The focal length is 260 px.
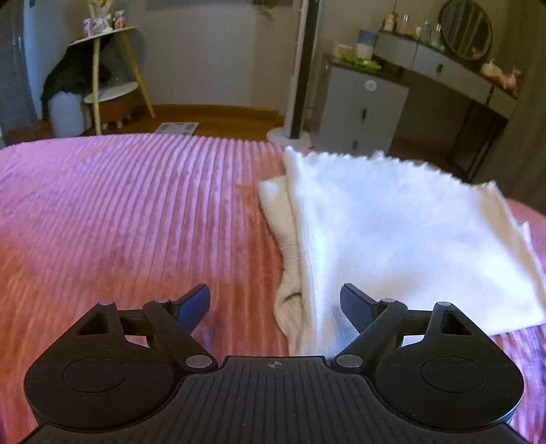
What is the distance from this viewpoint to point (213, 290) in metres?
0.207

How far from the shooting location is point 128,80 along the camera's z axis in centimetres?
131.7

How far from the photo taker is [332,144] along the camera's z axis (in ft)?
4.085

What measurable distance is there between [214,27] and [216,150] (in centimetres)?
138.5

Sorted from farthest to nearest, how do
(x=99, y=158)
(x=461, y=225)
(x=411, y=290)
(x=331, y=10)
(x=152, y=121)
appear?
(x=152, y=121) → (x=331, y=10) → (x=99, y=158) → (x=461, y=225) → (x=411, y=290)

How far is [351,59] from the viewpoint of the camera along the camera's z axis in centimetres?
105.6

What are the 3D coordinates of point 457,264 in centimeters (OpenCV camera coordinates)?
(17.7, 3.6, 19.9)

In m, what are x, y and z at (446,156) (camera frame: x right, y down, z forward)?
(1.327, -0.540, 1.582)

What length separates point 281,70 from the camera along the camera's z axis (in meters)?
1.367

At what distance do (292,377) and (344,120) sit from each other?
1262 millimetres

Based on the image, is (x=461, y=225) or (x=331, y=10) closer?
(x=461, y=225)

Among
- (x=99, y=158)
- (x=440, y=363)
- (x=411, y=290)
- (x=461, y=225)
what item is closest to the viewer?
(x=440, y=363)

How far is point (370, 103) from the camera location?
105.1 centimetres

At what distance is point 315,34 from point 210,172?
1.132 m

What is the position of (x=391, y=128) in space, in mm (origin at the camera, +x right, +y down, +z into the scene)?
(594, -497, 1130)

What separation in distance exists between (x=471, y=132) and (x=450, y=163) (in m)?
0.314

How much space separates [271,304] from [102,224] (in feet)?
0.669

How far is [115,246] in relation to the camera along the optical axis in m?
0.224

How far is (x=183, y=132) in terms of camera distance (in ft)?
4.579

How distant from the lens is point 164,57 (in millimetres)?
1279

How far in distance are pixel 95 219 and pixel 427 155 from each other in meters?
1.918

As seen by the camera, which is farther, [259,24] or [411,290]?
[259,24]

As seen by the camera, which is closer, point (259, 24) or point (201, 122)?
point (259, 24)
